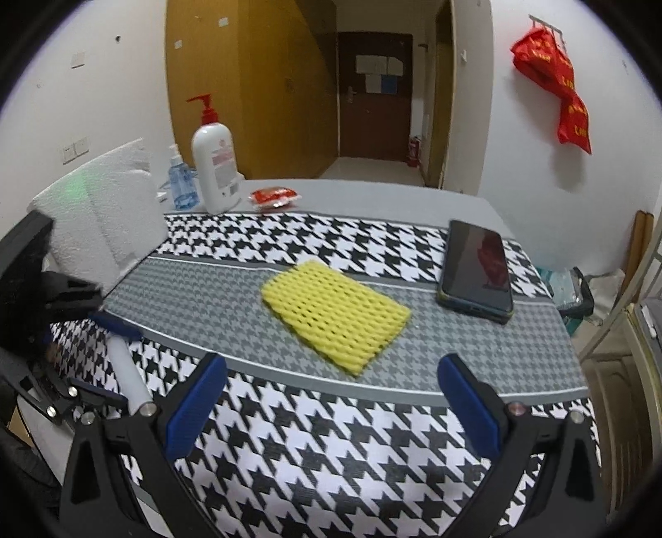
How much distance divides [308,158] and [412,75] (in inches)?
82.46

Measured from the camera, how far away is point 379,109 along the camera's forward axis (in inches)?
116.40

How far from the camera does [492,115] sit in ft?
2.57

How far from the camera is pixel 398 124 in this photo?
3.04 m

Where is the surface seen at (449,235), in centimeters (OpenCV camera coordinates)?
(14.2, -5.6, 28.0)

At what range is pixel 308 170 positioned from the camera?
241.5cm

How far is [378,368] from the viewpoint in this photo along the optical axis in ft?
0.55

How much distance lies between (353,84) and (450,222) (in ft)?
12.06

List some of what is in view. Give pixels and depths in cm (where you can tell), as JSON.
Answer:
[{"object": "red packet", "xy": [274, 195], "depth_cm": 35.3}, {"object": "blue bottle", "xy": [182, 182], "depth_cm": 38.5}, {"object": "white foam sheet", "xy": [104, 207]}, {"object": "dark phone", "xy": [476, 269], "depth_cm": 23.0}, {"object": "white pump bottle", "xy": [215, 170], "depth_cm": 32.8}]

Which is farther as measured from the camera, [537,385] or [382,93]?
[382,93]

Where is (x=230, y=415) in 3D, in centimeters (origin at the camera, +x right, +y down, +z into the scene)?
(-6.6, 8.8, 14.1)

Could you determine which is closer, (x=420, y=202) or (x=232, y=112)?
(x=420, y=202)

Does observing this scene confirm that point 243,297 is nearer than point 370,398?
No

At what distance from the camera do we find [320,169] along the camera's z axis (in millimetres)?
2768

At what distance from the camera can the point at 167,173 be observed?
4.358ft

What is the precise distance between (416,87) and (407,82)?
139 millimetres

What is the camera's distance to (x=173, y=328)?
0.20 m

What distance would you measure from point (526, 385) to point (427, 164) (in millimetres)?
2917
